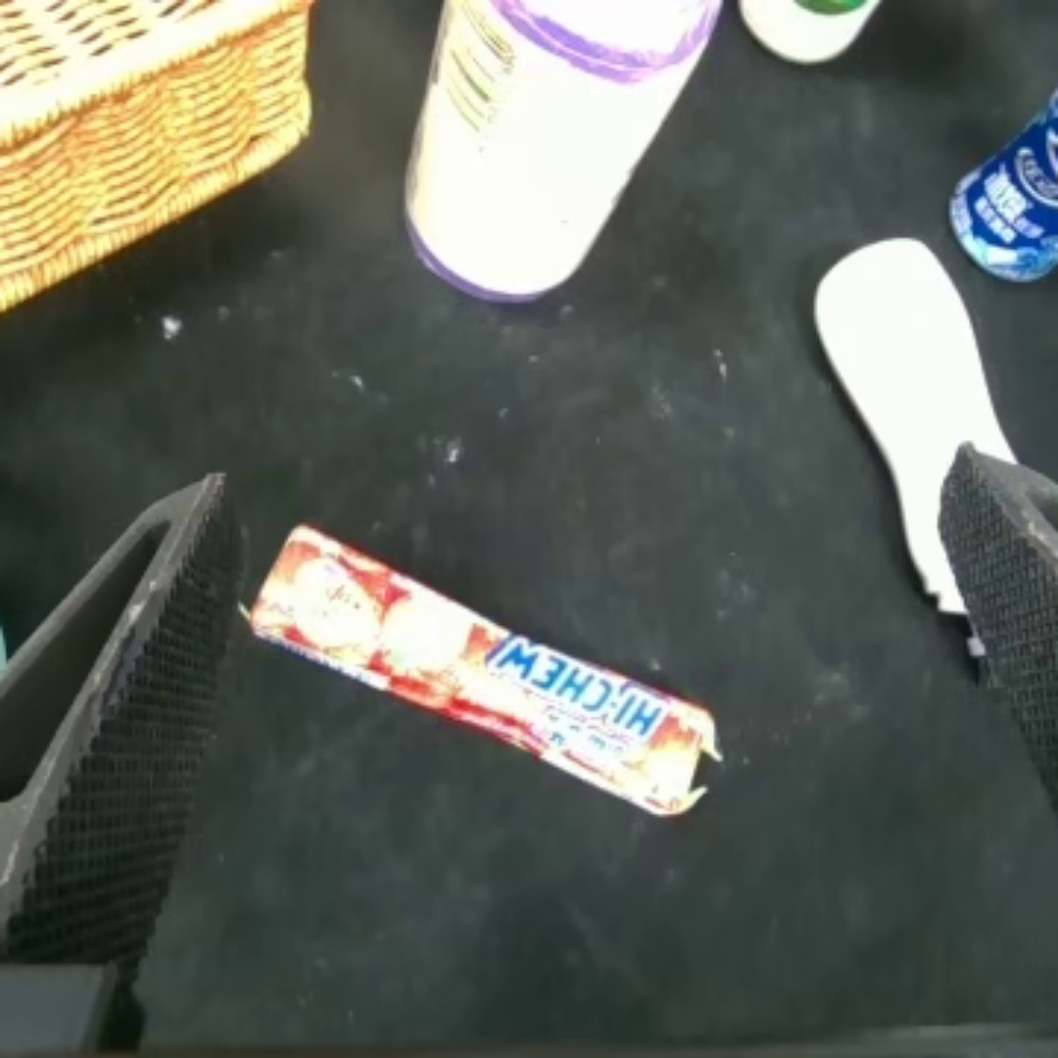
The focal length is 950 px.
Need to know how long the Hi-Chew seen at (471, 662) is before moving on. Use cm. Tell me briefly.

The estimated length of the Hi-Chew seen at (471, 662) is 12.6 cm.

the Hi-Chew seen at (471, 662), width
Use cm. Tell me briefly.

The Hi-Chew seen at (471, 662) is roughly 2.7 cm across.

